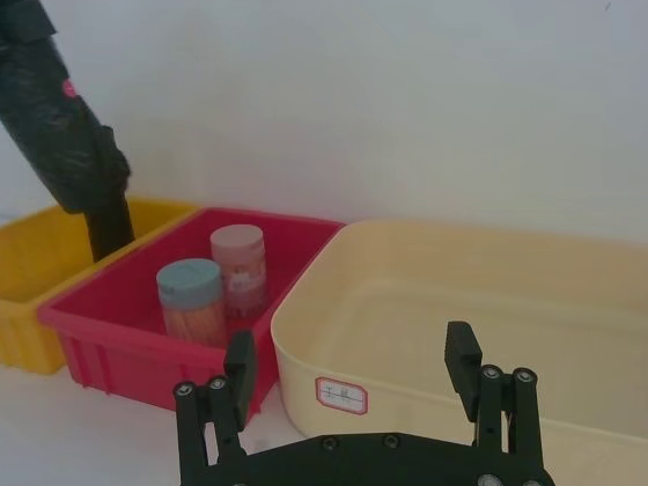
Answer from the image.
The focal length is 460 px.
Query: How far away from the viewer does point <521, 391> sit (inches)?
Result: ~5.5 inches
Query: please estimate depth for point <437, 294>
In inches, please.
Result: ~18.3 inches
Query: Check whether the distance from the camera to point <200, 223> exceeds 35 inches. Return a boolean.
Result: false
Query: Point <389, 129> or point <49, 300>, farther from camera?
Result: point <389, 129>
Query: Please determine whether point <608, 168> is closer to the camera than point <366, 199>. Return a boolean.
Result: true
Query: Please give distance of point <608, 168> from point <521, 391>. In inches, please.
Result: ~13.6 inches
